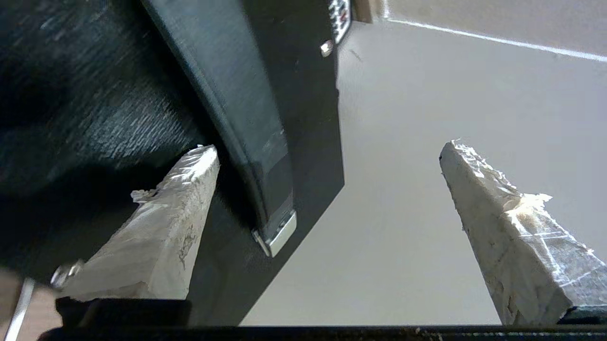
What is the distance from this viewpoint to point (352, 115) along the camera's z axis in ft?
1.34

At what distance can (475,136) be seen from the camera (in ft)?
1.14

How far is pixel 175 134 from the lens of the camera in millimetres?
113

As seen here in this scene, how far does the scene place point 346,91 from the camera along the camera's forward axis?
1.387 feet
